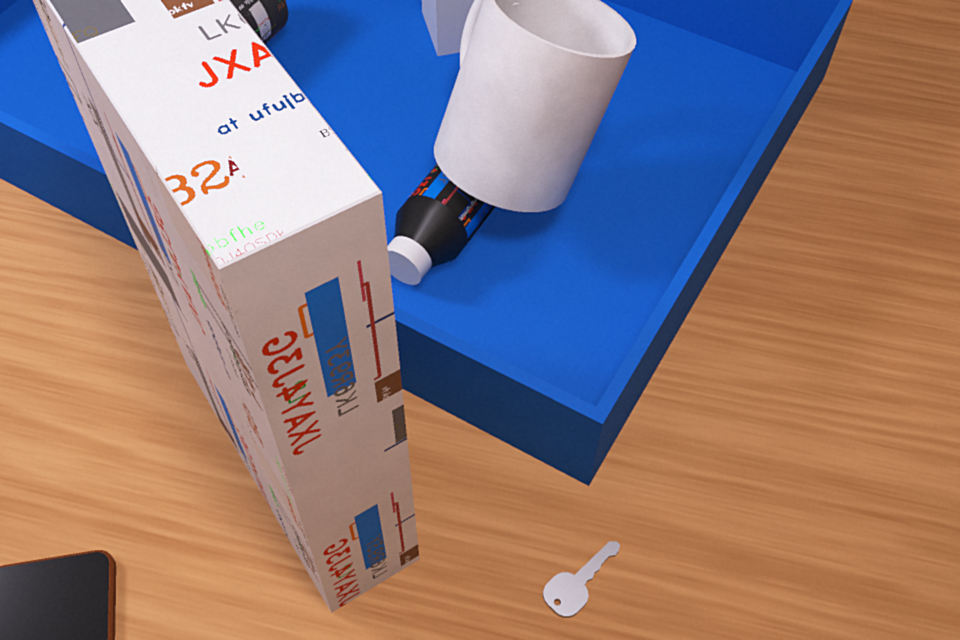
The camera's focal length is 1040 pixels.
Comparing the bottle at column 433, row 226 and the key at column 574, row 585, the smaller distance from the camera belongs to the key.
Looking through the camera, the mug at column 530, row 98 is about 58.5 cm away.
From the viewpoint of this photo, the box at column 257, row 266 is 31.5 cm away.
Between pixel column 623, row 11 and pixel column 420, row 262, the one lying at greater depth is pixel column 623, row 11.
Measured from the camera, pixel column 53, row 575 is 56.0 cm away.
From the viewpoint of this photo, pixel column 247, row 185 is 32.3 cm away.
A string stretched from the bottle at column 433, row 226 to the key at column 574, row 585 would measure 23.6 cm.
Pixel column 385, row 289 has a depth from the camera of 36.3 cm.
